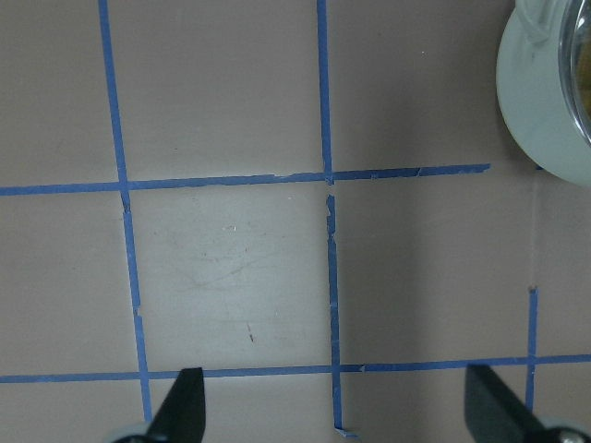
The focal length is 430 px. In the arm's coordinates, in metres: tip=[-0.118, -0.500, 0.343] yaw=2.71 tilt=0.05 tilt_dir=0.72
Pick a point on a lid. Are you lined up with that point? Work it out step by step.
Lid: pixel (575, 32)
Where the gripper would land: (314, 226)
Offset right in the image ~ 0.212 m
Offset up in the image ~ 0.179 m
Image right, in the arm's axes = (cos(yaw), sin(yaw)) = (cos(2.71), sin(2.71)) = (-0.908, 0.418)
Image up, in the arm's axes = (-sin(yaw), cos(yaw)) = (-0.418, -0.908)
Move = offset right * image right + offset up * image up = 0.212 * (-0.908, 0.418) + 0.179 * (-0.418, -0.908) = (-0.267, -0.074) m
Target = tip + move = (-0.118, -0.500) + (-0.267, -0.074) = (-0.385, -0.574) m
Distance to move = sqrt((-0.267)**2 + (-0.074)**2) = 0.277 m
Lined up (within 0.02 m)? 0.277 >= 0.02, so no
